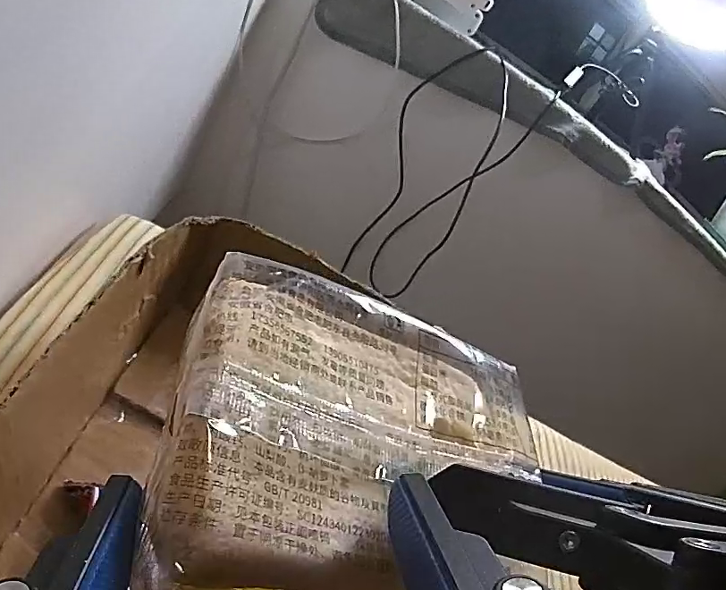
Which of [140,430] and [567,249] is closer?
[140,430]

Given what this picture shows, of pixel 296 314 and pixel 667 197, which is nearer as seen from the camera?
pixel 296 314

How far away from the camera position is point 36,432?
0.504 feet

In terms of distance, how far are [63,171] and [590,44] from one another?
159.5 cm

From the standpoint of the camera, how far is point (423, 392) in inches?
6.06

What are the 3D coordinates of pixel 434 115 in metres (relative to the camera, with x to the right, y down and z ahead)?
(0.085, -0.203, 0.603)

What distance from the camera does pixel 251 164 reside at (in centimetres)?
64.2

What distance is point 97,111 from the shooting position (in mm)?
256

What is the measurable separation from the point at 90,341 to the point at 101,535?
11.5 cm

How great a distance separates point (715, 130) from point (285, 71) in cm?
131.2

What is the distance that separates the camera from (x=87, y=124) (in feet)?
0.818

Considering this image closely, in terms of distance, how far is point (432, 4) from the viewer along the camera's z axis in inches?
24.08

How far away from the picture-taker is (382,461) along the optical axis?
0.130m

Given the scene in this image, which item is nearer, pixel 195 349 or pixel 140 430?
pixel 195 349

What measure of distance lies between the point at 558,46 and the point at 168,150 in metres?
1.452

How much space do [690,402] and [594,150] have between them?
1.614 ft

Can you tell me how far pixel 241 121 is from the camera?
2.015 ft

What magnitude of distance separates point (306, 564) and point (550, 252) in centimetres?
64.4

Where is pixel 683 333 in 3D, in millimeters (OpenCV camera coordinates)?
(498, 47, 745)

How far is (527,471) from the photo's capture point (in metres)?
0.156

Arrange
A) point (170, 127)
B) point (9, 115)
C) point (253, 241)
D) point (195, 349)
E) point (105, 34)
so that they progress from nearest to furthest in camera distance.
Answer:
point (195, 349) < point (9, 115) < point (105, 34) < point (253, 241) < point (170, 127)

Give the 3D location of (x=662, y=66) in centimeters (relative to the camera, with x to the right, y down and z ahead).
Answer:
(81.9, -61.3, 122.8)

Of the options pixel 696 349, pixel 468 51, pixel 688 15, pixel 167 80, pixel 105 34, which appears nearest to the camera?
pixel 105 34
